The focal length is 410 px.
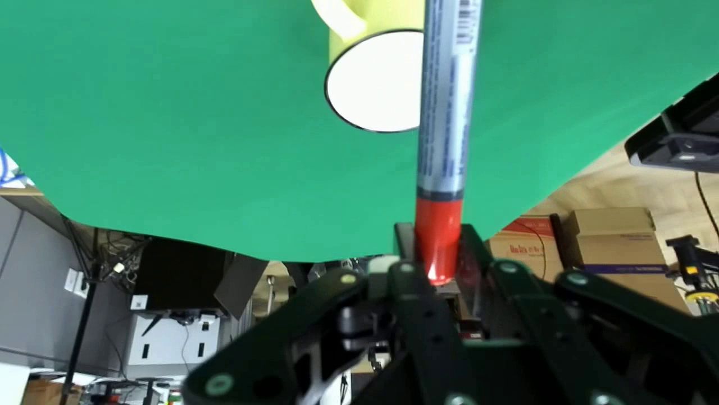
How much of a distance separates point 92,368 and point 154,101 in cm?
243.0

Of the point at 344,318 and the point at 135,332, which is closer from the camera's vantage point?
the point at 344,318

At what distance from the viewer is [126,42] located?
1.067ft

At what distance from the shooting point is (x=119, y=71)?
0.352 meters

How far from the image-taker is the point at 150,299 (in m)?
2.165

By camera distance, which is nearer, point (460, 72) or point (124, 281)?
point (460, 72)

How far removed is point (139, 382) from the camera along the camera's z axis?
238.4cm

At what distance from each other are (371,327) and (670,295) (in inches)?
113.35

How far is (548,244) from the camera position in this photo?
2.438m

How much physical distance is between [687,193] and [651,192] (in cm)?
22.9

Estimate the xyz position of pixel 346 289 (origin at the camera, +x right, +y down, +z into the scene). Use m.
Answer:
(-0.004, 0.024, 0.115)

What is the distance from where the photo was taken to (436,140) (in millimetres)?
136

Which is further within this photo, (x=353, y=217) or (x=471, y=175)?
(x=353, y=217)

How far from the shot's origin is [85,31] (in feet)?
1.033

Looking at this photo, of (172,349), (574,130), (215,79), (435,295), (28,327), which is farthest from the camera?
(172,349)

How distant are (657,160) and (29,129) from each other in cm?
71.5

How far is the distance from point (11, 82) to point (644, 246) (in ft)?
9.643

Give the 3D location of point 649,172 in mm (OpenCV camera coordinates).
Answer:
(1484, -165, 2130)

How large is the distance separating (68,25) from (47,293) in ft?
7.414

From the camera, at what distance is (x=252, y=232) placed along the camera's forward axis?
663mm

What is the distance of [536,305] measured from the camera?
3.99 inches

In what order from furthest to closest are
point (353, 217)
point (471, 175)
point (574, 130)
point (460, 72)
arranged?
point (353, 217), point (471, 175), point (574, 130), point (460, 72)

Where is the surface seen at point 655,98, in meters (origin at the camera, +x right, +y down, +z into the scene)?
(0.294, -0.106, 0.413)
